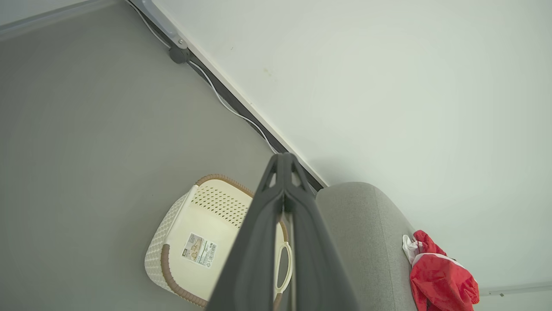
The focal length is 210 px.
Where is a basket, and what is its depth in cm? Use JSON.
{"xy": [196, 233], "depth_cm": 46.5}
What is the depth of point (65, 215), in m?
0.315
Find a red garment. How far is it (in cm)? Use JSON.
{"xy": [445, 288], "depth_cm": 43.3}
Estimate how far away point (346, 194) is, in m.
0.649
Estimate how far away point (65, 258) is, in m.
0.297
